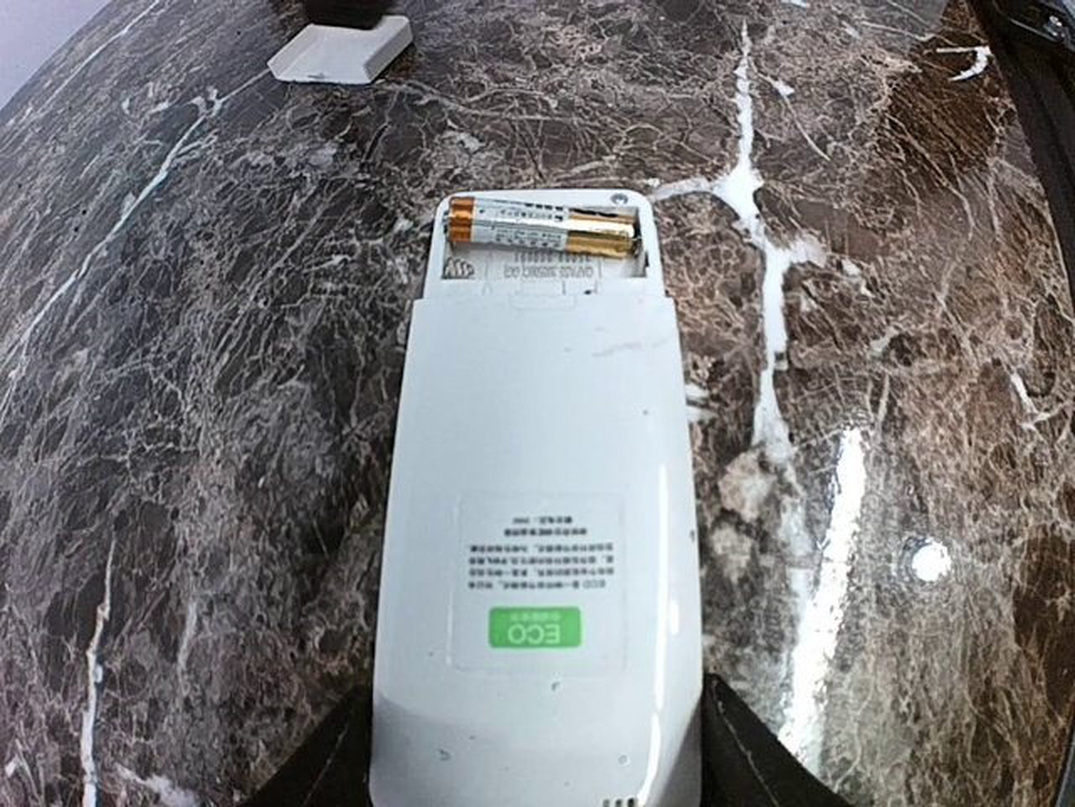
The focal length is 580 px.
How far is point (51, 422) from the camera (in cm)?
14.8
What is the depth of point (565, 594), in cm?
9.0
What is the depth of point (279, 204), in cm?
16.8
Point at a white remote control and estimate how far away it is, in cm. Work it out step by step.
Location: (538, 505)
Endpoints: (388, 497), (694, 497)
Size in the image = 694 − 388 = 306 px
Actual size ≈ 5.4 cm
Distance = focal length × actual size / size in the image = 580 × 5.4 / 306 = 10.2 cm
